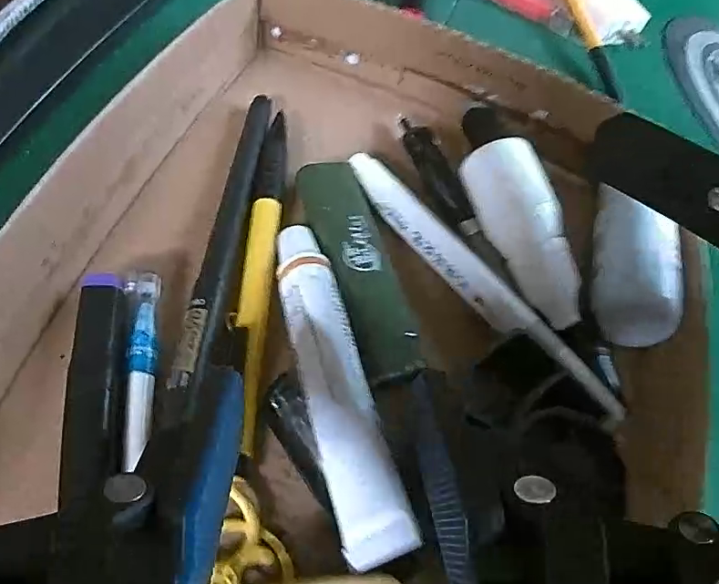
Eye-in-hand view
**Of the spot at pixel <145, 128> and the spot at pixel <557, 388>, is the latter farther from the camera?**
Nope

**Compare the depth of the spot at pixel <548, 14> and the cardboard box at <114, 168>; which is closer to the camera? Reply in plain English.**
Looking at the spot at pixel <548, 14> and the cardboard box at <114, 168>, the camera sits closer to the cardboard box at <114, 168>.

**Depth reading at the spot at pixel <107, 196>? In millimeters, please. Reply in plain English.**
The depth at the spot at pixel <107, 196> is 165 mm.

